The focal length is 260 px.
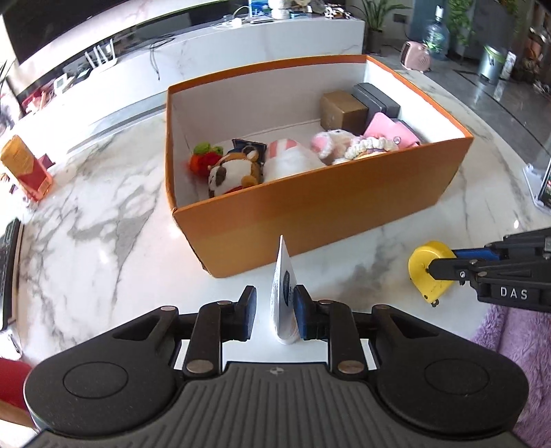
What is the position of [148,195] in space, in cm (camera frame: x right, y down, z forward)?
(-16.7, -4.6, 30.8)

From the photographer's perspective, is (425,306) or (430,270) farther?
(425,306)

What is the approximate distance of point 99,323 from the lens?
218 millimetres

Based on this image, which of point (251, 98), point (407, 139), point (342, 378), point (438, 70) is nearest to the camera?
point (342, 378)

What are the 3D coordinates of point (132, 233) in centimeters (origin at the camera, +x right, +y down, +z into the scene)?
(-17.4, 0.3, 27.8)

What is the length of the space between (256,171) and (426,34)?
2.664 meters

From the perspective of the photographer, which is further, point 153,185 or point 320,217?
point 153,185

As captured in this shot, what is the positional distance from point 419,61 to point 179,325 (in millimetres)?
2118

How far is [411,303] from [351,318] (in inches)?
6.83

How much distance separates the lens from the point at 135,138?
1.278ft

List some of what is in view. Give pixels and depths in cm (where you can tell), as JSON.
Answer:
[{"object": "white tube", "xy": [283, 296]}, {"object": "orange box", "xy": [327, 203], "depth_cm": 20.0}, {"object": "marble table", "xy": [103, 248], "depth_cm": 26.8}, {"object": "yellow tape measure", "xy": [425, 271], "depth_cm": 20.5}]

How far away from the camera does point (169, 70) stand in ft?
4.079

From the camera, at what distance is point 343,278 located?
23.7 centimetres

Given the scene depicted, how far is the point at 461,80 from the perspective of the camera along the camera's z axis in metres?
1.472

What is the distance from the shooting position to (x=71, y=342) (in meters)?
0.202

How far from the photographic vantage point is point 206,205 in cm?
15.8

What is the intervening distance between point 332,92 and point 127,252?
0.360 meters

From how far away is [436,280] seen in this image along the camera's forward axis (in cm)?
19.5
